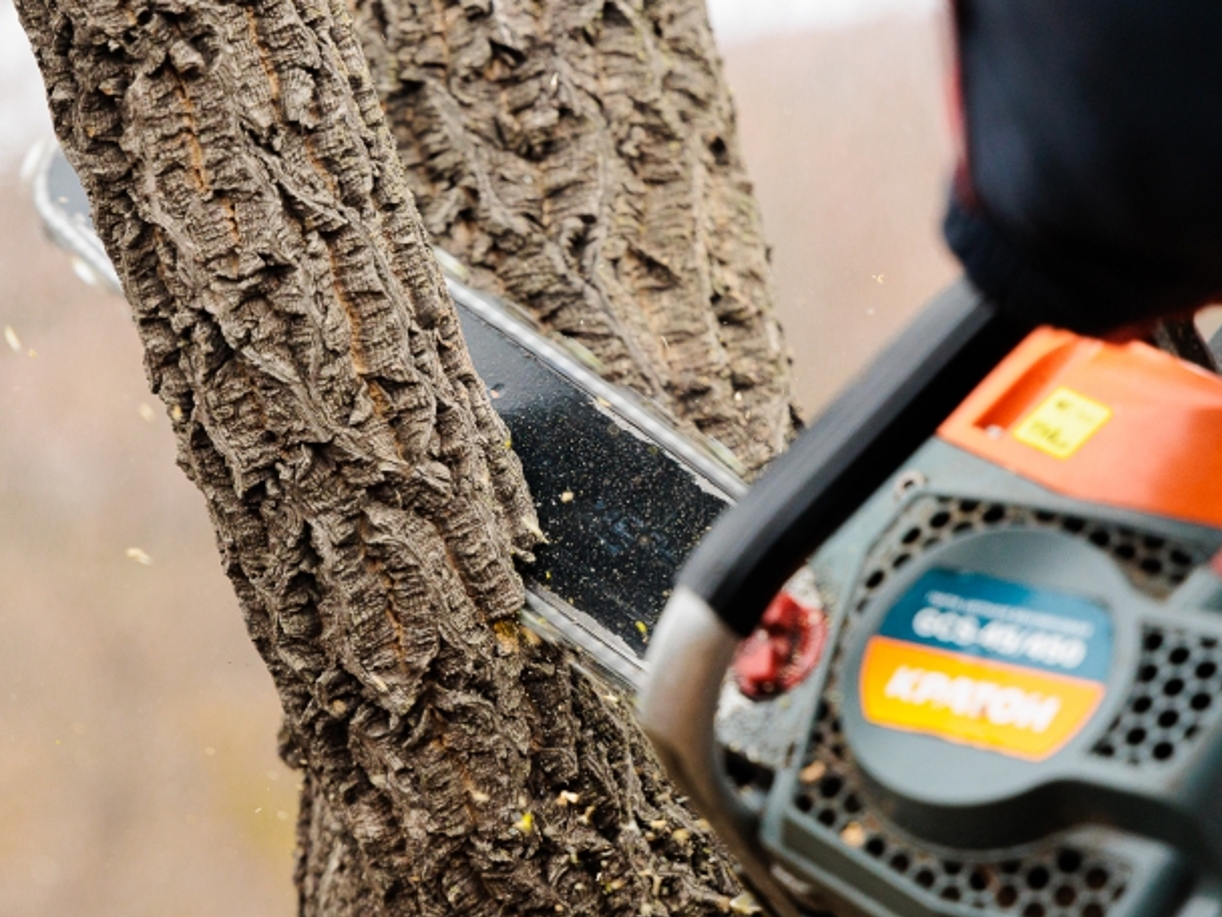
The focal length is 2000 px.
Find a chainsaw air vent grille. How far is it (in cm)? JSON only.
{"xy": [977, 517], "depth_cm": 65.2}
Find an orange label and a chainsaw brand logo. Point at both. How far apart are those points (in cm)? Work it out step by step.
Orange label: pixel (973, 698), depth ≈ 62.5 cm
Chainsaw brand logo: pixel (987, 664), depth ≈ 62.7 cm
Gap across the image ≈ 1.2 cm
Depth gap = 62.7 - 62.5 = 0.2 cm
Total distance = √(gap across the image² + depth gap²) = √(1.2² + 0.2²) = 1.2 cm
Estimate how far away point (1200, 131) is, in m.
0.52
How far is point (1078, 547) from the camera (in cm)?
62.8
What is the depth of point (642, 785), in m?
0.98
